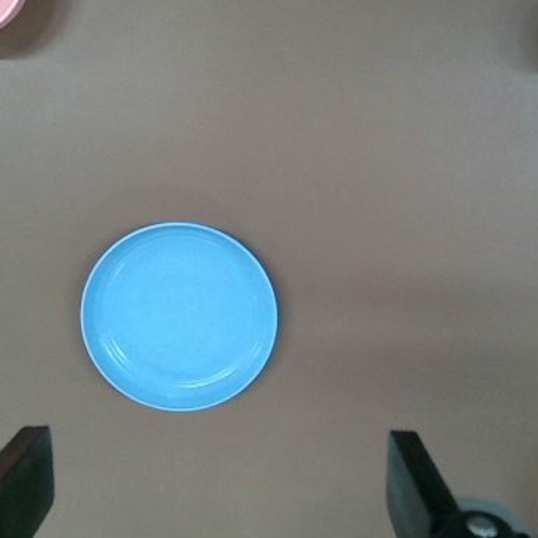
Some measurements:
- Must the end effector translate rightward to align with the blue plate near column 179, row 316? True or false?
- False.
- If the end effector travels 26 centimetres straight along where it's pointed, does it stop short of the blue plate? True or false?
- True.
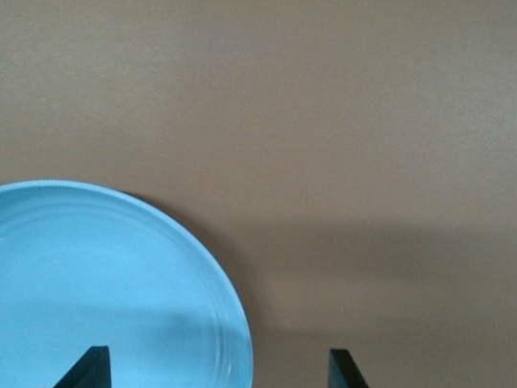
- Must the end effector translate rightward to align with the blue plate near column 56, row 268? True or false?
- False.
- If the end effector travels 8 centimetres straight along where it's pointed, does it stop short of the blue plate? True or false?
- False.
